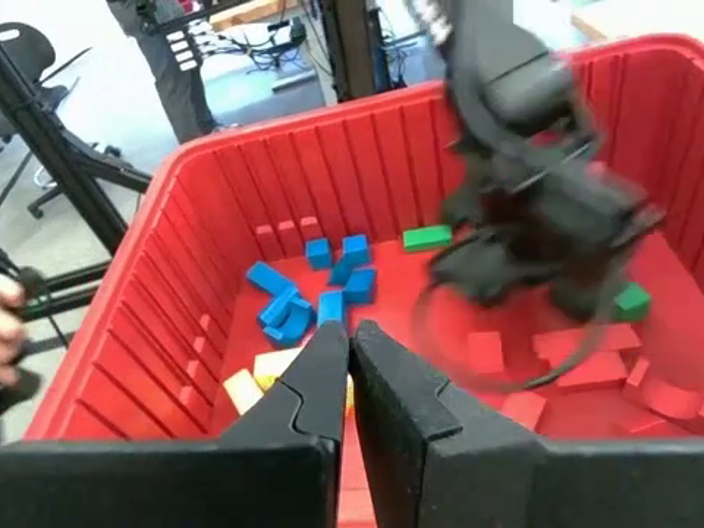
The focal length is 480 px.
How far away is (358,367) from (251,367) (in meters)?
0.392

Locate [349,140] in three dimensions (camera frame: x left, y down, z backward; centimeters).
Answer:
(0.3, -12.0, -46.2)

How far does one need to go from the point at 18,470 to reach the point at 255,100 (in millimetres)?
3177

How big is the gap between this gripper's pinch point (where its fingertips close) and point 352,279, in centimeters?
38.5

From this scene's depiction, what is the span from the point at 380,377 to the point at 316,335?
2.2 centimetres

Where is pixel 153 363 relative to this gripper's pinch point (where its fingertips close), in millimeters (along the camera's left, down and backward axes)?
(159, 61, -256)

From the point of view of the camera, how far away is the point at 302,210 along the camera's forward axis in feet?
1.692

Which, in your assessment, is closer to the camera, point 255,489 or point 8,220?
point 255,489

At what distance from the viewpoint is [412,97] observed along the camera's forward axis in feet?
1.439

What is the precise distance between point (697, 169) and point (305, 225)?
0.353 metres

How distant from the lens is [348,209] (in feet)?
1.693

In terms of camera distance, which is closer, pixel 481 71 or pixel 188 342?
pixel 481 71

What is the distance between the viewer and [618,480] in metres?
0.037

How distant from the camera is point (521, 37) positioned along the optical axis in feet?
1.071

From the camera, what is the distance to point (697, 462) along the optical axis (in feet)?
0.121

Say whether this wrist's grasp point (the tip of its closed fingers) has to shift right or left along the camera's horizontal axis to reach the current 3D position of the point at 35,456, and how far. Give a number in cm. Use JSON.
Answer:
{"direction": "left", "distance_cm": 2.4}

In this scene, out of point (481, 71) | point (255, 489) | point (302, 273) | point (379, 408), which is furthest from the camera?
point (302, 273)

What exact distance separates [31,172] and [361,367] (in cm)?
388.1

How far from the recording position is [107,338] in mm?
322

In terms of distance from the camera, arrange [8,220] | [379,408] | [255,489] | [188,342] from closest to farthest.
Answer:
[255,489] < [379,408] < [188,342] < [8,220]

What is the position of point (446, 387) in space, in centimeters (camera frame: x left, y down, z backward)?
(-1.4, 1.9, -7.4)

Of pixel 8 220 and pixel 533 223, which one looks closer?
pixel 533 223

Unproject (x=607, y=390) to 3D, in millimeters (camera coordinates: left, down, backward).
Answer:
(-200, 100, -390)

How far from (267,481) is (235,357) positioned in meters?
0.459

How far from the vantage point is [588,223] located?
1.065 ft

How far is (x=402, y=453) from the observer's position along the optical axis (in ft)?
0.220

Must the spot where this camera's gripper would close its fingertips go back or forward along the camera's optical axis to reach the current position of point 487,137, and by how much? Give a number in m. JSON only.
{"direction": "forward", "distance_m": 0.227}
